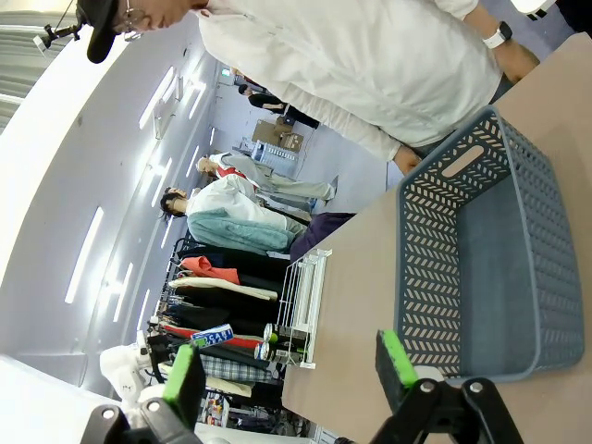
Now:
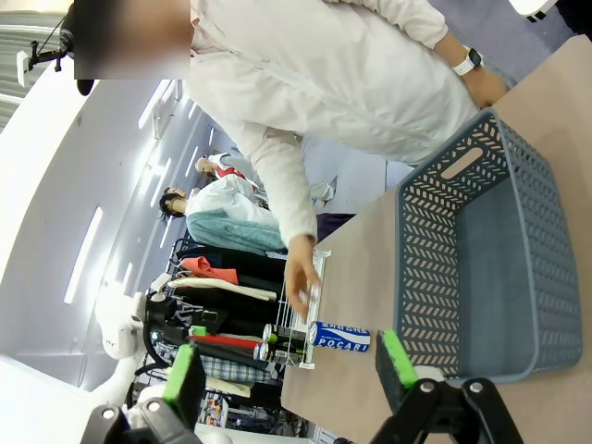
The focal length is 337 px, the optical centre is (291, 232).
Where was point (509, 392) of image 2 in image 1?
[509, 392]
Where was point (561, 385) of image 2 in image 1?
[563, 384]
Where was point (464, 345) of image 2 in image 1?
[465, 344]
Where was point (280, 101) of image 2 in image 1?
moved
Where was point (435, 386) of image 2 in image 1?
on the gripper
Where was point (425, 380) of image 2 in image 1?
on the gripper
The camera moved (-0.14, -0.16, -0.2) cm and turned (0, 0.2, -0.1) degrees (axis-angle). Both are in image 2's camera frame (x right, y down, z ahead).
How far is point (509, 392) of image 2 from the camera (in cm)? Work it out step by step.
Same point in image 1: (509, 392)
Lens distortion: too large to triangulate
Depth by eye ≈ 37.2 cm
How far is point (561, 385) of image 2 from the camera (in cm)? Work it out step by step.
Same point in image 1: (563, 384)
Lens distortion: too large to triangulate
Depth by eye ≈ 28.3 cm
